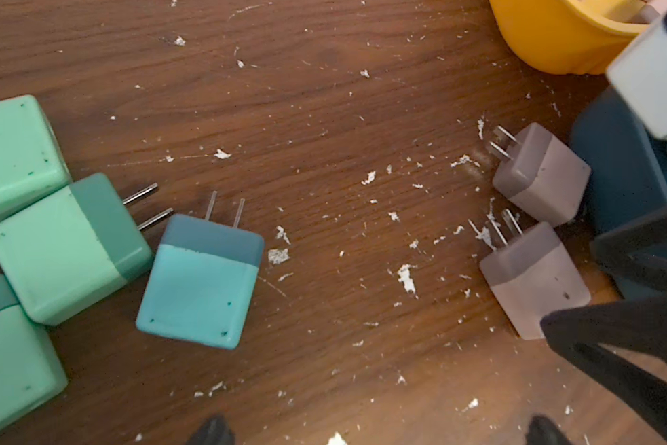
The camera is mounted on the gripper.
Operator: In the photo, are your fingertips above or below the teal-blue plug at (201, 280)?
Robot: below
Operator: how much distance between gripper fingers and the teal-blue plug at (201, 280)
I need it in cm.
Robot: 11.7
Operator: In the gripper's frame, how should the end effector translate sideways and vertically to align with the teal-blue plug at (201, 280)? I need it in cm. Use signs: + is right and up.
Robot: -7.1, -3.7
